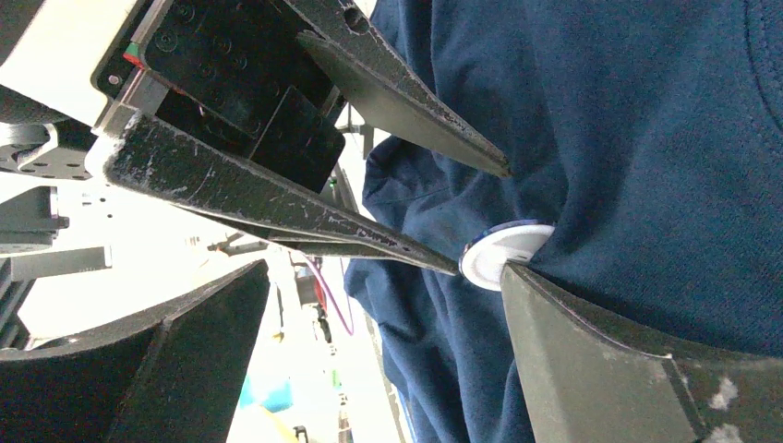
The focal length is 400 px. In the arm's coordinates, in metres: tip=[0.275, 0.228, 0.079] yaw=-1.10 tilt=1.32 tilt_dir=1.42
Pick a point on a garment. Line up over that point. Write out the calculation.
Garment: at (620, 92)
Going straight down, the gripper lands at: (532, 252)
Error right in the image: about 0.036 m
Error up in the image: about 0.062 m
Image right, in the arm's axes = (cos(yaw), sin(yaw)) = (cos(-1.10), sin(-1.10)) = (0.454, -0.891)
Image up, in the arm's axes = (-sin(yaw), cos(yaw)) = (0.891, 0.454)
Move = error right * image right + error up * image up = 0.036 * (0.454, -0.891) + 0.062 * (0.891, 0.454) = (0.072, -0.004) m
Goal = tip + move = (0.275, 0.228) + (0.072, -0.004) = (0.347, 0.224) m
Length of the move = sqrt(0.072^2 + (-0.004)^2) = 0.072 m
Lined up already (within 0.02 m)? 0.072 >= 0.02, so no
